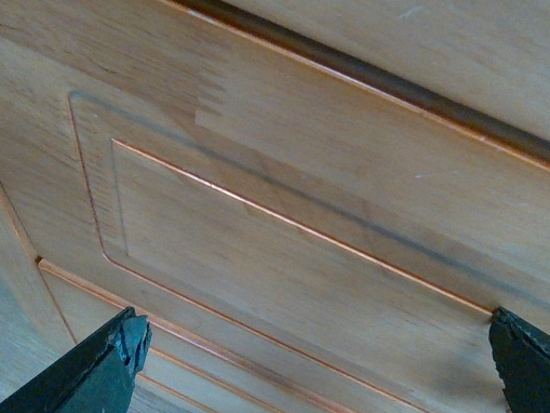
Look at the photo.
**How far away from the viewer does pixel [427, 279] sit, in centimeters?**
Depth: 9.6 cm.

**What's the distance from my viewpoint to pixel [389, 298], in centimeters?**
10.6 cm, roughly.

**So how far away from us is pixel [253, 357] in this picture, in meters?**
0.171 m.

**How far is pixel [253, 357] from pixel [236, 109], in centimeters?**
Looks like 12.0 cm.

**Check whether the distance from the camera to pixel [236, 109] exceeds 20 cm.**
no

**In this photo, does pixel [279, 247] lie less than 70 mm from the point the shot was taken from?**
no

